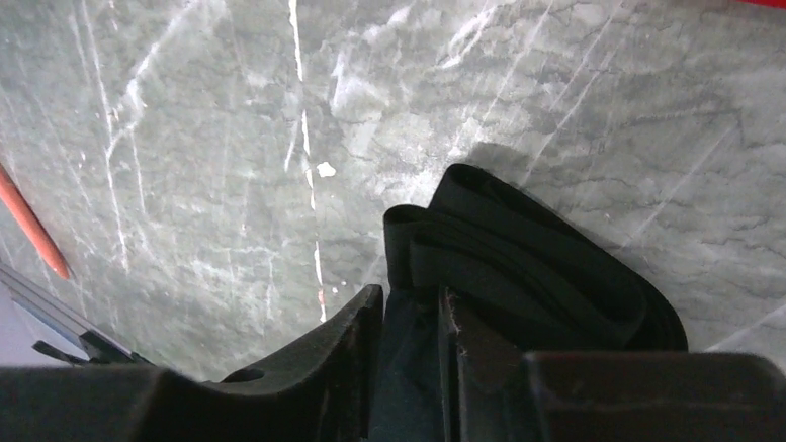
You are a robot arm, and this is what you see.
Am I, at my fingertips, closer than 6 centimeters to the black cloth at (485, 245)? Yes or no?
Yes

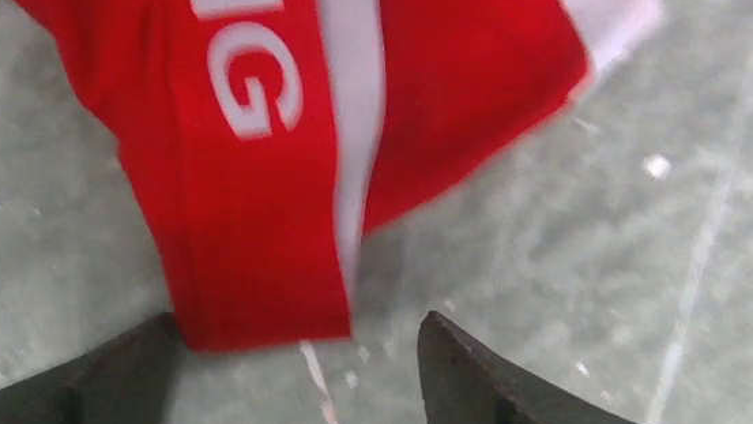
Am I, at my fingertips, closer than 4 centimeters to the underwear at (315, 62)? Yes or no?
No

